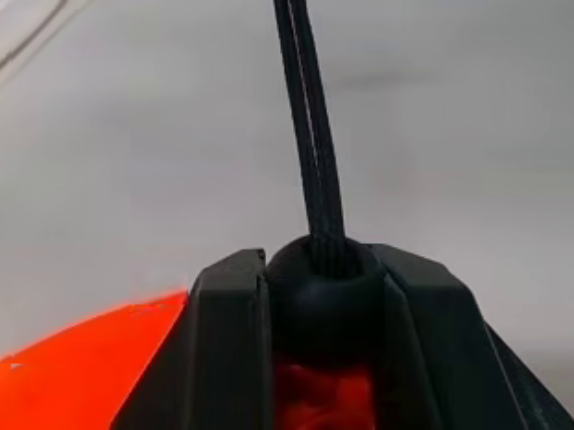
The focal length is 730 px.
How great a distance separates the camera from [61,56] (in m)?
0.308

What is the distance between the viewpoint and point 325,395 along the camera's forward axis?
8.9 cm

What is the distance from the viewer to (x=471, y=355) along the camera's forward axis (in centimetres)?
7.1

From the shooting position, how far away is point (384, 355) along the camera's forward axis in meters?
0.082

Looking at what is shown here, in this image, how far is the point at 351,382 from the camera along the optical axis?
0.296 feet

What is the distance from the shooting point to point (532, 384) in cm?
7.1

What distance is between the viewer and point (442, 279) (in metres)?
0.085

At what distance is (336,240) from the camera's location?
9.5 cm

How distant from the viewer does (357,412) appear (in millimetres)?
87
